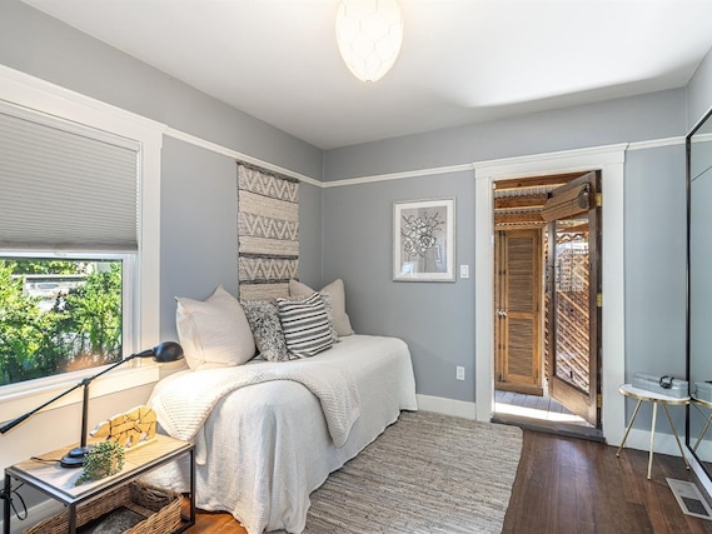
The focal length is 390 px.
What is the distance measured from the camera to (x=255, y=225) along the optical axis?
318 cm

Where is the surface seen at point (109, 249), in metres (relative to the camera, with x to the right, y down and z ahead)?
(-1.35, -0.10, 2.19)

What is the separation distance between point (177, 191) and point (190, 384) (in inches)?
47.9

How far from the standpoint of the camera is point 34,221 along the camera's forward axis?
1.90 metres

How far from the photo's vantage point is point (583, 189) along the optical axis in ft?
9.79

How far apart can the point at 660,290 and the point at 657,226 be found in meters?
0.44

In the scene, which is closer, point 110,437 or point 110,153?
point 110,437

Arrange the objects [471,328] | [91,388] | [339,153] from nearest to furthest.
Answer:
[91,388], [471,328], [339,153]

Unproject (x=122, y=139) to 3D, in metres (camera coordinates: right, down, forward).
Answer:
(-1.31, -0.72, 2.24)

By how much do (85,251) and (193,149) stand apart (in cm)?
97

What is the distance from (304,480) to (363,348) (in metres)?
1.20

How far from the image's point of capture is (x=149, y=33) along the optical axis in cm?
209

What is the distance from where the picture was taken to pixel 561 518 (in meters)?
1.97

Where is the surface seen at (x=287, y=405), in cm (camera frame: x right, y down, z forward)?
(-34, 69, 196)

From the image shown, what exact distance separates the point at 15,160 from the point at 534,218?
4242 mm

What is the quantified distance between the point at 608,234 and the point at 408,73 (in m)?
1.83

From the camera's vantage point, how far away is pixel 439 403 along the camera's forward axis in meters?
3.45

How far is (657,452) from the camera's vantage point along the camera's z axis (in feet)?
8.73

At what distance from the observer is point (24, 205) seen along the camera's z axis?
186cm

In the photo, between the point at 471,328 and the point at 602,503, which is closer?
the point at 602,503

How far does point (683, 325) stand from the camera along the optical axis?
8.51 ft

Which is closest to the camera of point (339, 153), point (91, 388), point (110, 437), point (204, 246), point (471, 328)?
point (110, 437)

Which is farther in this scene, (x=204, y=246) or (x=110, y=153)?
(x=204, y=246)
